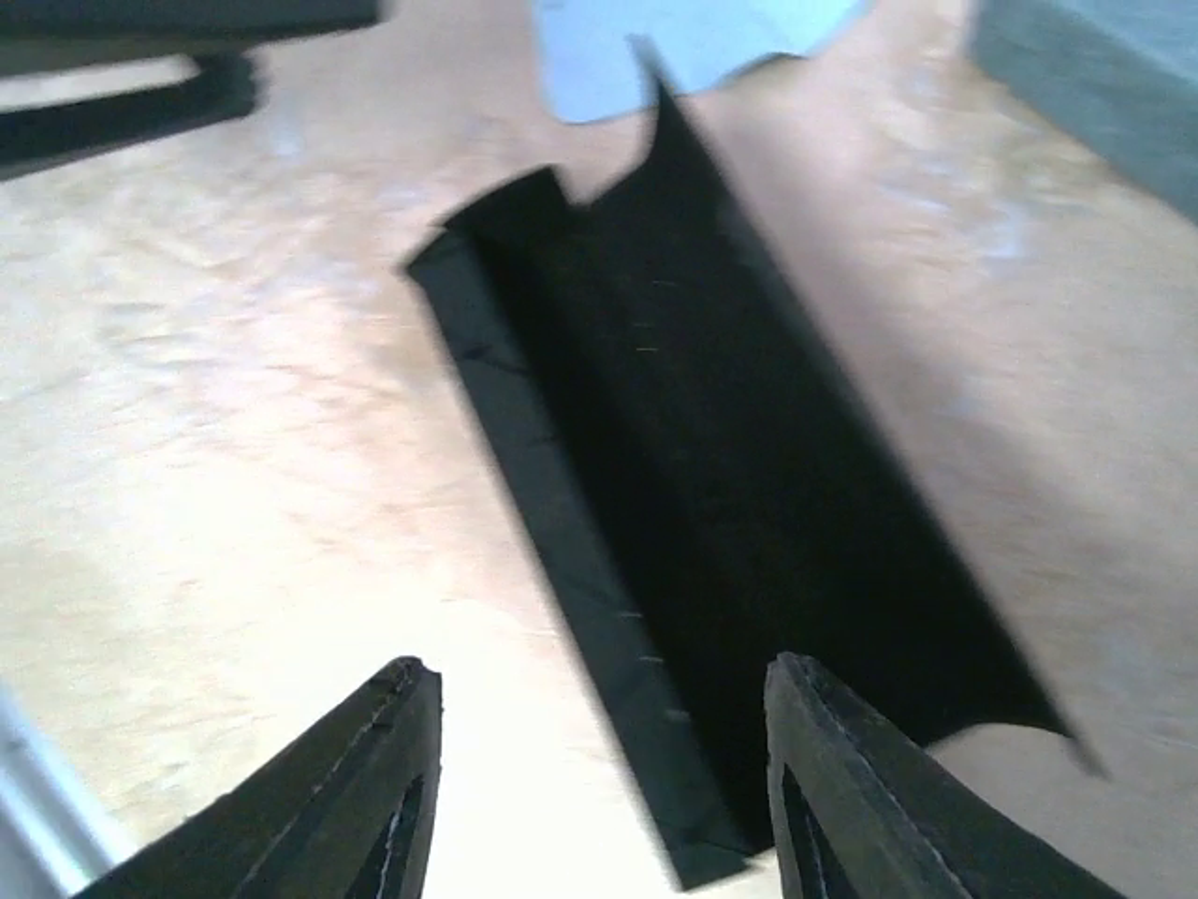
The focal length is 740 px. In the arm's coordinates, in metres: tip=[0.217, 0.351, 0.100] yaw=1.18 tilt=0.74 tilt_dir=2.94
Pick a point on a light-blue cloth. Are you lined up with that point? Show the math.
Light-blue cloth: pixel (704, 42)
Going straight down, the gripper lands at: (652, 681)
Error right in the picture ≈ 0.015 m
Error up in the picture ≈ 0.181 m
Picture right, in the arm's axes = (cos(yaw), sin(yaw)) = (cos(1.18), sin(1.18)) = (0.381, 0.925)
Picture up, in the arm's axes = (-sin(yaw), cos(yaw)) = (-0.925, 0.381)
Move = error right × picture right + error up × picture up = 0.015 × (0.381, 0.925) + 0.181 × (-0.925, 0.381) = (-0.162, 0.083) m
New position = tip + move = (0.217, 0.351) + (-0.162, 0.083) = (0.055, 0.434) m
Length of the move = √((-0.162)² + 0.083²) = 0.182 m
Lined up (within 0.02 m)? 0.182 ≥ 0.02, so no
